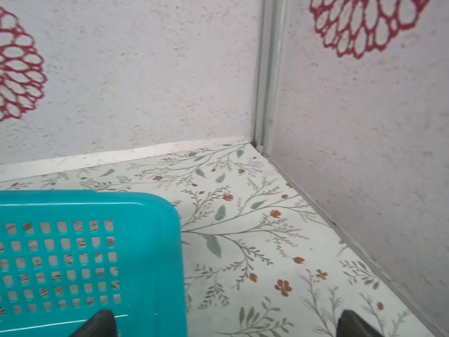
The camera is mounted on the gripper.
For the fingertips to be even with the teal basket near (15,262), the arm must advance 2.8 inches.
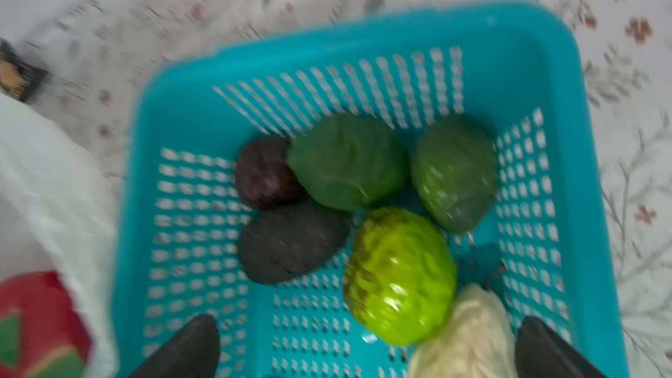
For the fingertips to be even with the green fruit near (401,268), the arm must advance 2.9 inches.
